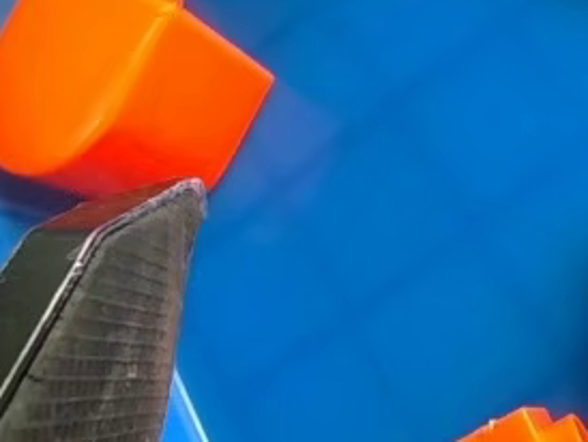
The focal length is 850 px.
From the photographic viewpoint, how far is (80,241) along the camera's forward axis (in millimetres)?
80

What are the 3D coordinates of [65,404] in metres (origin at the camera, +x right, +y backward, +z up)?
(-0.017, -0.070, -0.014)

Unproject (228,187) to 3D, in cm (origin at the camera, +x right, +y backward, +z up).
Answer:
(-1.2, -16.7, 0.7)

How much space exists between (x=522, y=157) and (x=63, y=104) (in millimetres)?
77

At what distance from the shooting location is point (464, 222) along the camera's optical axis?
14.4 cm

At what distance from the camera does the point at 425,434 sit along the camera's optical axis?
13.9cm

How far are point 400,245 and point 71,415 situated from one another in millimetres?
86

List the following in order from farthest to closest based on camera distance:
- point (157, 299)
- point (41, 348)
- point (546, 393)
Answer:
point (546, 393), point (157, 299), point (41, 348)

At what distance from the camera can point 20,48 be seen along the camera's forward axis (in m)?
0.149

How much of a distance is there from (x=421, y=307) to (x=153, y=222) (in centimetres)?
6.6

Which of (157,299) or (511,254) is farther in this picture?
(511,254)

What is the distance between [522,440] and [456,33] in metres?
0.079

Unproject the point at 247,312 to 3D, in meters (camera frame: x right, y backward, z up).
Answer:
(-0.008, -0.159, -0.016)

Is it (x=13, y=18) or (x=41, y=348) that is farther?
(x=13, y=18)

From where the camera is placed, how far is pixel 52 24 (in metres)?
0.148

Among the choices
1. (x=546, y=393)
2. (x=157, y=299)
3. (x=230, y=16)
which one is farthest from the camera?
(x=230, y=16)

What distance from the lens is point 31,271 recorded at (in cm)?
7.7

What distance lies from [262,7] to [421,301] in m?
0.070

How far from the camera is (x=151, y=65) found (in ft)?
0.462

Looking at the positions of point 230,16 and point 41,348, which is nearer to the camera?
point 41,348

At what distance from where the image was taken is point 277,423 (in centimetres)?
15.1

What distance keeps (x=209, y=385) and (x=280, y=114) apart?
5.2cm

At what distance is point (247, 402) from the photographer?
154 mm
